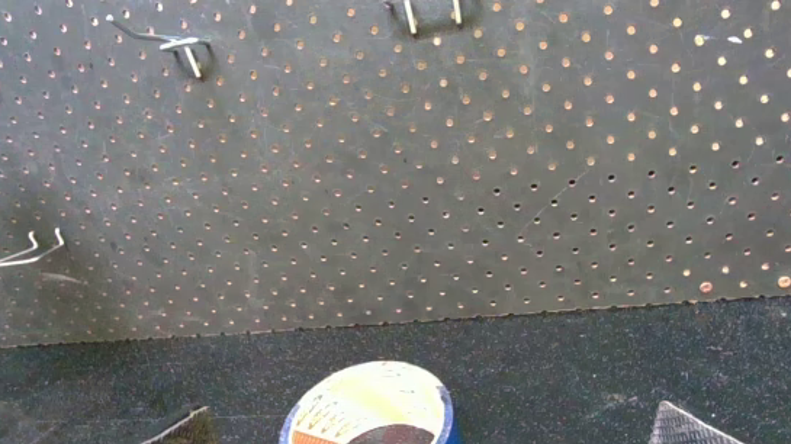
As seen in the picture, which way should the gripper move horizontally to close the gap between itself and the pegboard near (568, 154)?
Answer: Right.
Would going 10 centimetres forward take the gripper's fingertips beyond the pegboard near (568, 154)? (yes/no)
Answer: No.
